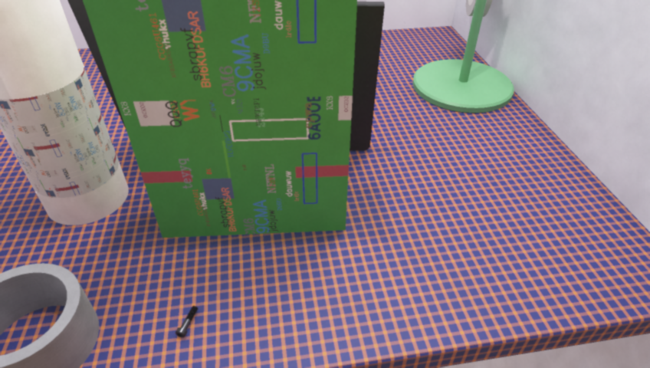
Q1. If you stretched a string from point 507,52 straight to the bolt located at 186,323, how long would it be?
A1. around 62.4 centimeters

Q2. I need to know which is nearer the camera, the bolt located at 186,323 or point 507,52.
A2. the bolt located at 186,323

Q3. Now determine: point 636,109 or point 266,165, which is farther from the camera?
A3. point 636,109

